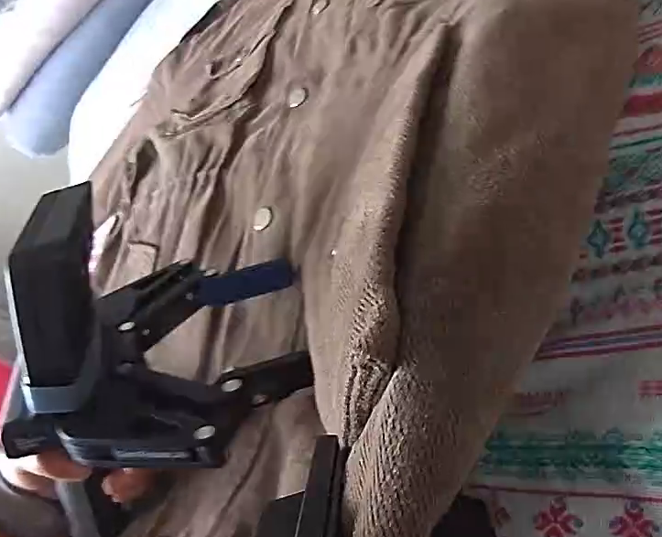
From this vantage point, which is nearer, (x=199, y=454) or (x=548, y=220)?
(x=548, y=220)

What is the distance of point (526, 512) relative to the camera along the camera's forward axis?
17.4 cm

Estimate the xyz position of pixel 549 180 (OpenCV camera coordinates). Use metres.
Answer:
(0.050, -0.021, 0.123)

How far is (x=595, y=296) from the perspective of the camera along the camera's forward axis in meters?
0.189

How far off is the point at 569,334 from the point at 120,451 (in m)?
0.172

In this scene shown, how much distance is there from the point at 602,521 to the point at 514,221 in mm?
109

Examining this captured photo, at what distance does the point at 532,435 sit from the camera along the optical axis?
0.607 feet

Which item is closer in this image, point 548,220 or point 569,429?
point 548,220

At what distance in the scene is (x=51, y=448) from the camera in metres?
0.195

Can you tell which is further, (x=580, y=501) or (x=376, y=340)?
(x=580, y=501)

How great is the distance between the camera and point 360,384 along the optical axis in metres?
0.104

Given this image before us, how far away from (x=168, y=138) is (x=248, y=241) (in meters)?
0.227

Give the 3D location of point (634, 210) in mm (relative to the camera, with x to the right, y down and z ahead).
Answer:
(113, -23, 190)

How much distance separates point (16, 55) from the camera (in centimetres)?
122.5

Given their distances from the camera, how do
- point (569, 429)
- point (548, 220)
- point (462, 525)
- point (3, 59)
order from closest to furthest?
1. point (462, 525)
2. point (548, 220)
3. point (569, 429)
4. point (3, 59)

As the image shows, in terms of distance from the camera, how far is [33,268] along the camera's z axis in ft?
0.621

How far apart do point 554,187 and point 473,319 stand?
0.041m

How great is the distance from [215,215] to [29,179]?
180.1 cm

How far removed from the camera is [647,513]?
0.467 ft

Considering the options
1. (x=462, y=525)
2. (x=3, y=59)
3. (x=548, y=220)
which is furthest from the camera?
(x=3, y=59)

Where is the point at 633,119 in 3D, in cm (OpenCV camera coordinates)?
(12.5, -6.4, 20.7)

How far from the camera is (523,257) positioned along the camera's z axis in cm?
11.5
